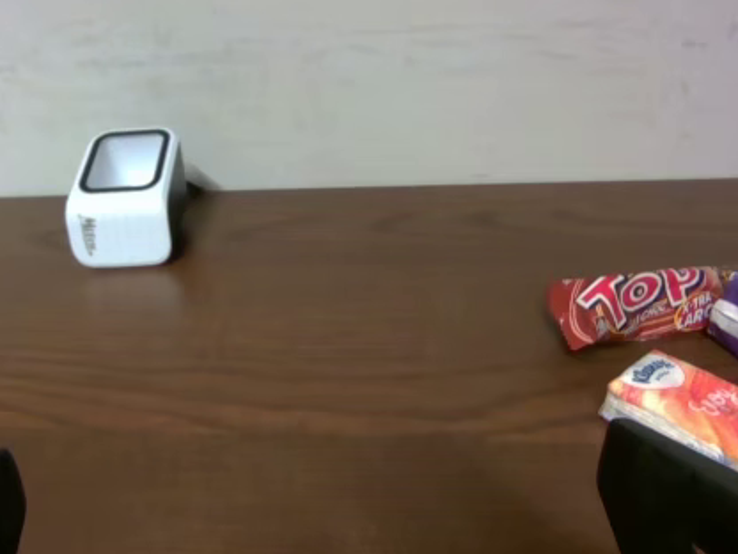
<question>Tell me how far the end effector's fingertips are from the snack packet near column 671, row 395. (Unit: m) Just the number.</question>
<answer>0.270</answer>
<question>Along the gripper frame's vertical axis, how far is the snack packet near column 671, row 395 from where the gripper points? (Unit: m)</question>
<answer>down by 0.102</answer>
